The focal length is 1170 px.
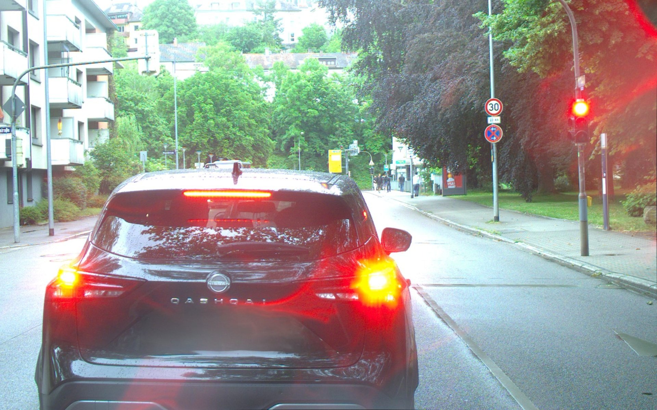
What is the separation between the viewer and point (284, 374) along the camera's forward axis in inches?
204

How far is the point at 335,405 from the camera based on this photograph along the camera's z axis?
516 centimetres

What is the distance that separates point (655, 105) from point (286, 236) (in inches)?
1360

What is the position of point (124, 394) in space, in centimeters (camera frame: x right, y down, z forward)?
(-88, 83, 508)

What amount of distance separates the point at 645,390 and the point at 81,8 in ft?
161

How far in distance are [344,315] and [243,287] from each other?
1.58ft

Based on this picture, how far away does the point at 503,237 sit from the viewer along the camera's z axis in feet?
105

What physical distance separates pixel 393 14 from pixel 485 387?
179ft

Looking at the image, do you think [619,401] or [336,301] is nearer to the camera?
[336,301]

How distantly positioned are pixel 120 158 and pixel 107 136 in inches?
174

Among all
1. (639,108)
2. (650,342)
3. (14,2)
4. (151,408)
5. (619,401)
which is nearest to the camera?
(151,408)

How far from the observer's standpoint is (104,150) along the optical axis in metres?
64.1

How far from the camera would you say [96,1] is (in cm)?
6480

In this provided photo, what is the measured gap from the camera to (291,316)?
5154 mm

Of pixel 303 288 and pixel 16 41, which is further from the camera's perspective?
pixel 16 41

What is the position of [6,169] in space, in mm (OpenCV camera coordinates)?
(-11926, -1141, 43737)

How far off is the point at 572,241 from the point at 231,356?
24.0 meters

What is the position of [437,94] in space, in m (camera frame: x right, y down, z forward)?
(5.32, -5.08, 56.26)

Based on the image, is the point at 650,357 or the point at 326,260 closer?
the point at 326,260

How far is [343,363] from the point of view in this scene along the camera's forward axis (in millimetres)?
5170

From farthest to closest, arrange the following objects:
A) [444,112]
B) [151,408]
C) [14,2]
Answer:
[444,112], [14,2], [151,408]

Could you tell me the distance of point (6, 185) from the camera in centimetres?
4366

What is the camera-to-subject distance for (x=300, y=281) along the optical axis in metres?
5.16
